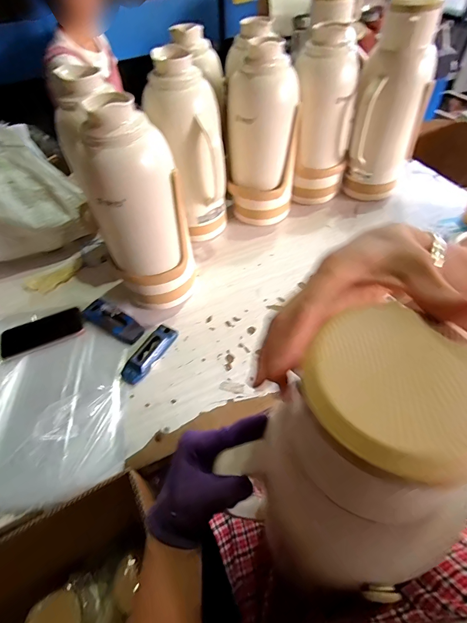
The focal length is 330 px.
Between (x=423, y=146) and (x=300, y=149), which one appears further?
(x=423, y=146)

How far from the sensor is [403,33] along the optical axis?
66.8 cm

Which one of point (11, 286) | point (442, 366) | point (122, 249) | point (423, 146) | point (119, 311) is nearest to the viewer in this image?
point (442, 366)

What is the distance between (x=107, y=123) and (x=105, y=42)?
1290mm

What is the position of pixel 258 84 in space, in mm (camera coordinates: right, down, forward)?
(53, -478, 685)

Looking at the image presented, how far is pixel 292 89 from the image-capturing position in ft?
2.274

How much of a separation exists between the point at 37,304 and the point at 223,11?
69.03 inches

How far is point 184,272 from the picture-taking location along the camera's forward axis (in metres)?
0.670

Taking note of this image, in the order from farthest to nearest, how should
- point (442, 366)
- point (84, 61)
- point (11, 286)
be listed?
point (84, 61) > point (11, 286) > point (442, 366)

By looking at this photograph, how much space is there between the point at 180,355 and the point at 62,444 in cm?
24.4

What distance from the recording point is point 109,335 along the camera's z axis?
26.53 inches

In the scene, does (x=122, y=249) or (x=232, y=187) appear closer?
(x=122, y=249)

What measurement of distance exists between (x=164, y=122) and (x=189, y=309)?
377mm

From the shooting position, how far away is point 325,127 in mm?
779

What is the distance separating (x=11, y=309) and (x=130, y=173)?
0.467 m

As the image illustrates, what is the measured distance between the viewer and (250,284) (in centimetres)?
76.2

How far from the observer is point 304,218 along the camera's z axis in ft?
2.993

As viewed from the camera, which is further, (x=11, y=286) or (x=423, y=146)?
(x=423, y=146)

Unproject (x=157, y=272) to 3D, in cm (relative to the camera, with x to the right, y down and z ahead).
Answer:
(-14.8, -7.5, 63.2)

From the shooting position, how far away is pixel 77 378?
2.015ft

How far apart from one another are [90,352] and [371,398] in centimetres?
60.8

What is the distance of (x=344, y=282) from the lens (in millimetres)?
204

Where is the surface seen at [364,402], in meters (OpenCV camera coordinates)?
(0.064, 0.044, 0.158)
